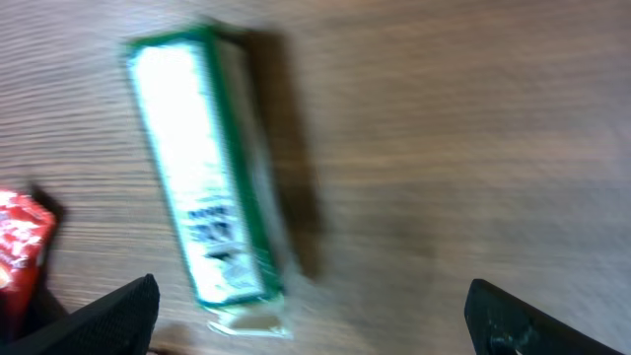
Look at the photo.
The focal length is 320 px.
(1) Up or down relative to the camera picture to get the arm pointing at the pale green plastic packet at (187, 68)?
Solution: That's a move up.
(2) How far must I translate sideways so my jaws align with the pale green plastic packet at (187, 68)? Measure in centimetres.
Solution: Roughly 3.8 centimeters to the left.
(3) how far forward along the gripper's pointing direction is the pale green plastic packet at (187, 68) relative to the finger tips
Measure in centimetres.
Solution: 3.1 centimeters in the pointing direction.
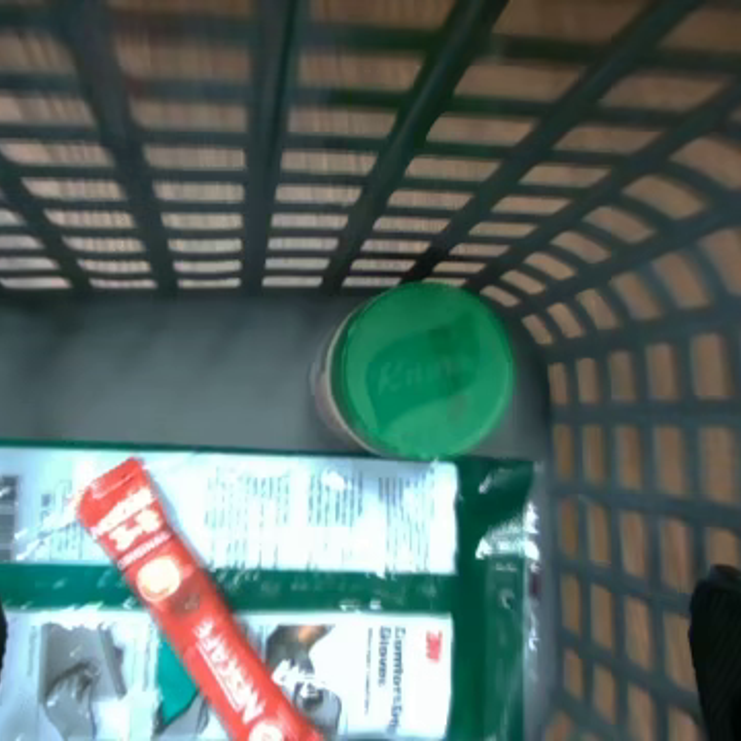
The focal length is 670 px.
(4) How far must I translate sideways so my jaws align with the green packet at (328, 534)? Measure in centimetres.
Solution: Roughly 1.0 centimeters to the left.
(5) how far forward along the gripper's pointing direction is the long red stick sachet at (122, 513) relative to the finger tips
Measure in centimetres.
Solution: 15.9 centimeters in the pointing direction.
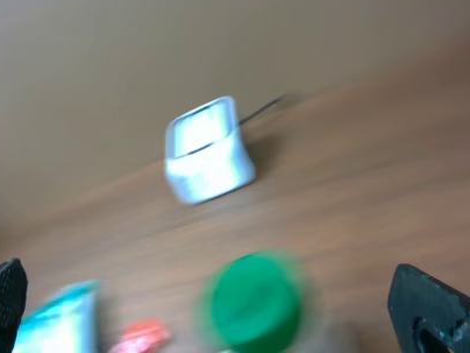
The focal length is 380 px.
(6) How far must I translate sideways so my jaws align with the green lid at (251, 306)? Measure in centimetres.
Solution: Roughly 2.4 centimeters to the right.
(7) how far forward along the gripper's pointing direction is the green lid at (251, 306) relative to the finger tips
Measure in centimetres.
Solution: 8.4 centimeters in the pointing direction.
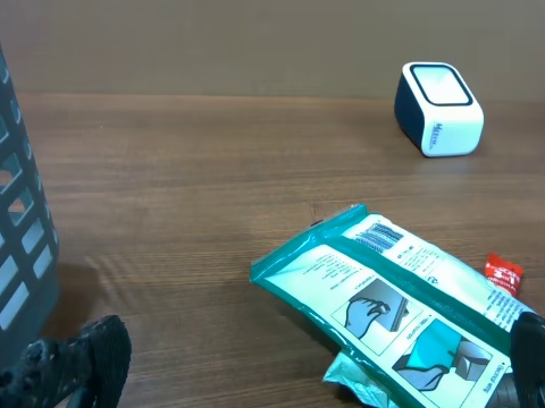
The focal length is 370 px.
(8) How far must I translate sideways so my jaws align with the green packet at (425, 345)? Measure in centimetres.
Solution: Roughly 6.2 centimeters to the right.
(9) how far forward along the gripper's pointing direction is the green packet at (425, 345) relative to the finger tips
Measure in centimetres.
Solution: 8.9 centimeters in the pointing direction.
